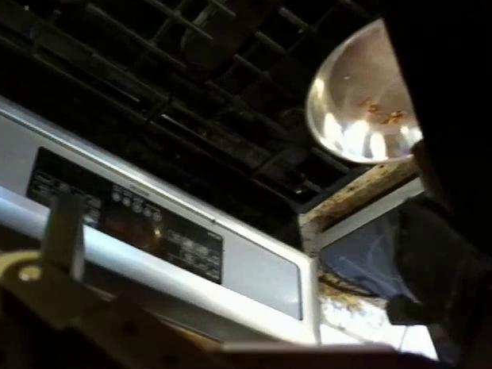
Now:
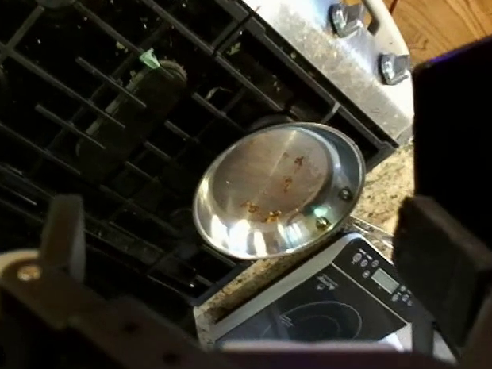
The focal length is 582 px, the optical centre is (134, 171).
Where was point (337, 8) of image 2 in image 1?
out of view
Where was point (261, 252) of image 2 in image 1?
[379, 156]
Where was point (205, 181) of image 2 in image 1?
[321, 77]
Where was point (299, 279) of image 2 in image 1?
[417, 189]
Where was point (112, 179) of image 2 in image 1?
[219, 75]
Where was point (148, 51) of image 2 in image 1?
out of view
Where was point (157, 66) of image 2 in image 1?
out of view
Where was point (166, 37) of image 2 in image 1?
out of view
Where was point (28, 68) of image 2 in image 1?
out of view
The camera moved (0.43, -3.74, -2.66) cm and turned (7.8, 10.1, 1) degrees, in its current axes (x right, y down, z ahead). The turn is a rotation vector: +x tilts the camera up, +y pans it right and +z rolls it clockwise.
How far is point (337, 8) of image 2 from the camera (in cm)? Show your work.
Match in image 1: out of view, so can't triangulate
Estimated depth: about 80.9 cm
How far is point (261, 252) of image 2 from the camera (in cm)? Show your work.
Match in image 1: (379, 156)
Lens distortion: small
Corrected for the turn = (379, 156) rotated by (-7.8, -10.1, -1) degrees = (267, 231)
Disparity in y = 231 - 252 = -21 px
Pixels from centre = 231 - 171 = 60 px
Depth = (focal length * move down - pixels from centre * move ahead) / disparity = (582 * (-3.74) - 60 * (-2.66)) / (-21) = (-2176.68 - (-159.6)) / (-21) = -2017.08 / (-21) = 96.1 cm
